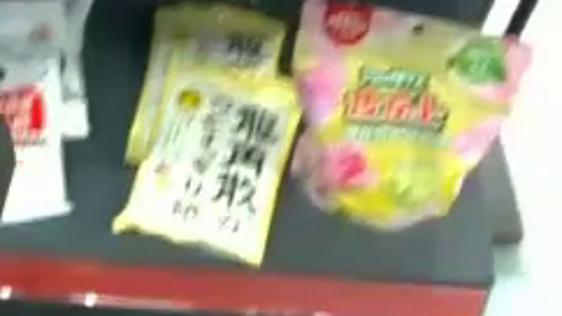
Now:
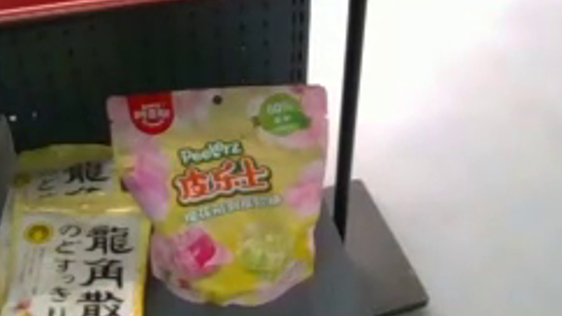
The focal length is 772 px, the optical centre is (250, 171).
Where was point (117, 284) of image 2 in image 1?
[255, 172]
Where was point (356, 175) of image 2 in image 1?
hidden
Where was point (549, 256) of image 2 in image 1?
out of view
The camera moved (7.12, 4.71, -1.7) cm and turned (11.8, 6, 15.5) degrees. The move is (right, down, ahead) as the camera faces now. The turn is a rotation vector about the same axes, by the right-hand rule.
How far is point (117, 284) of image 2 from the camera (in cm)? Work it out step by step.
Match in image 1: (255, 172)
Lens distortion: small
Without the rotation = (255, 172) rotated by (-11.8, -6, -15.5) degrees = (196, 342)
Parallax in x = 196 - 117 = 79 px
Pixels from centre = 196 - 250 = -54 px
Depth = (focal length * move right - pixels from centre * move ahead) / parallax = (772 * 7.12 - (-54) * (-1.7)) / 79 = (5496.64 - 91.8) / 79 = 5404.84 / 79 = 68.4 cm
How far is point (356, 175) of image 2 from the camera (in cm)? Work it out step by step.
Match in image 1: hidden, so can't triangulate
Estimated depth ≈ 154.1 cm
